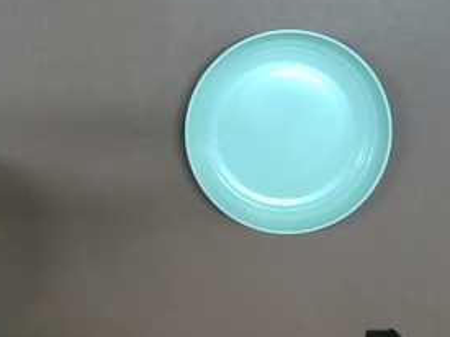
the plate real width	19.8 cm
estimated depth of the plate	61.7 cm
